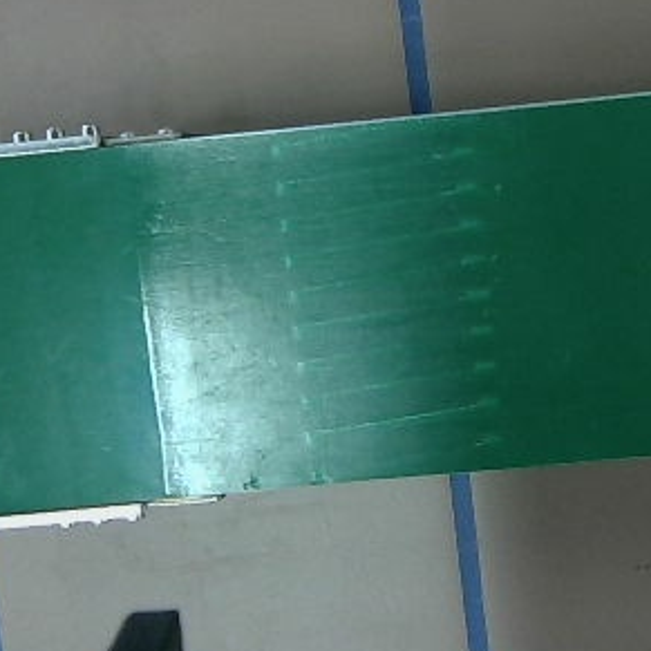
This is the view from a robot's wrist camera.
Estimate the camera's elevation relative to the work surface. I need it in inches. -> 19.5in.
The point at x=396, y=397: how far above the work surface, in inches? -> 2.5in.
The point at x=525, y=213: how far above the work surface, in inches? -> 2.5in.
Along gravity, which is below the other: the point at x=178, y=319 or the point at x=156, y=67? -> The point at x=156, y=67.
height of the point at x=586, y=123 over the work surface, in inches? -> 2.6in.
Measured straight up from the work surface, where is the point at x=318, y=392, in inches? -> 2.5in.
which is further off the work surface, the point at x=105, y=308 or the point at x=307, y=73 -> The point at x=105, y=308.
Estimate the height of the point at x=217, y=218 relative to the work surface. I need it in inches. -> 2.5in.
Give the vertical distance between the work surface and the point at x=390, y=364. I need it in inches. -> 2.5in.
